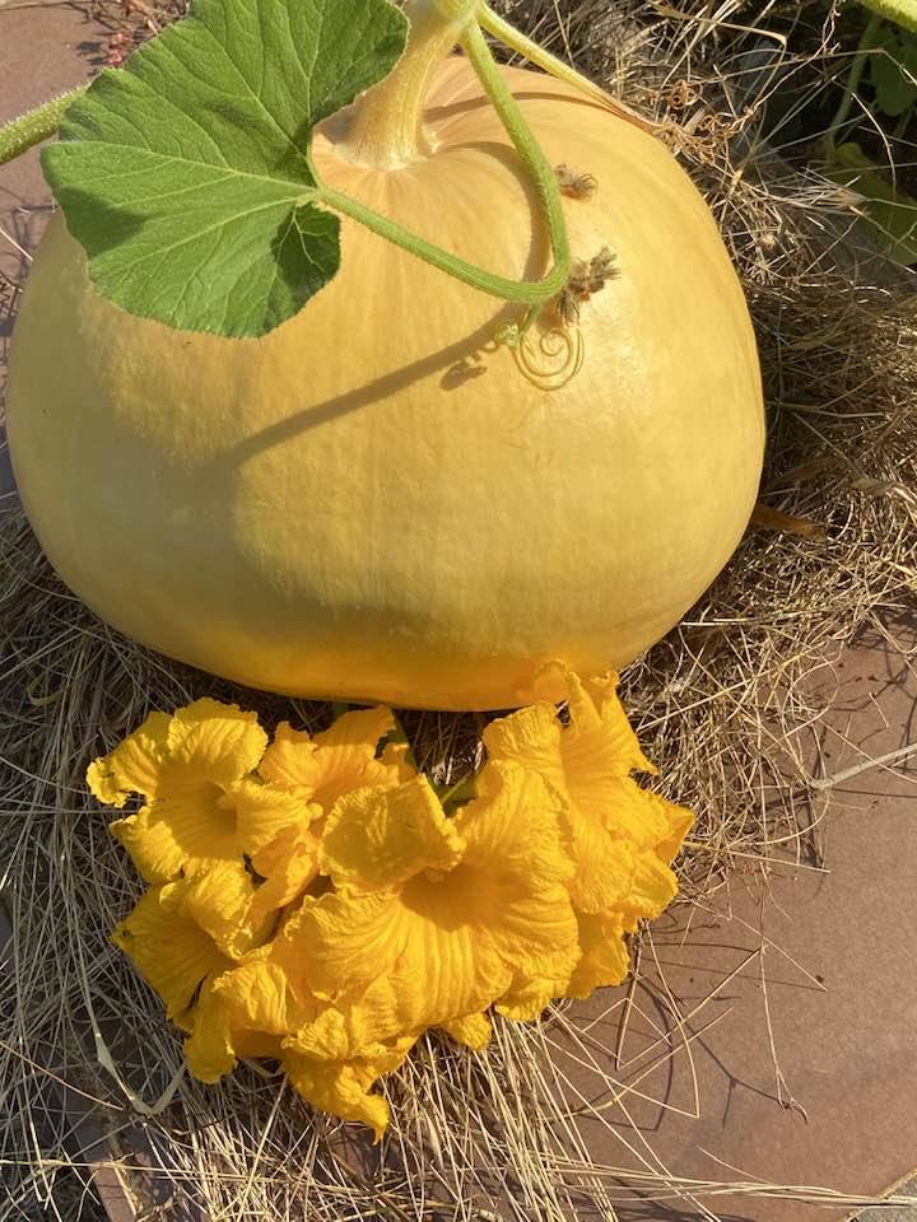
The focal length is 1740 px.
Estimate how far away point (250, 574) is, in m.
0.92
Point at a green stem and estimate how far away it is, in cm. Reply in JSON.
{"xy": [441, 255], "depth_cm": 79.5}
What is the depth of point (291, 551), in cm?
91.2
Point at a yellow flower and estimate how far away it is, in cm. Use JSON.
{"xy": [438, 908], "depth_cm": 91.7}
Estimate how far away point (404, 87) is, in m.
0.93
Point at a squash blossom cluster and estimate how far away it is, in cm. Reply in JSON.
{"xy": [377, 882], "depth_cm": 88.8}
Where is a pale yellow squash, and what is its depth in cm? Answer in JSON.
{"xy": [410, 437], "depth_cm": 89.5}
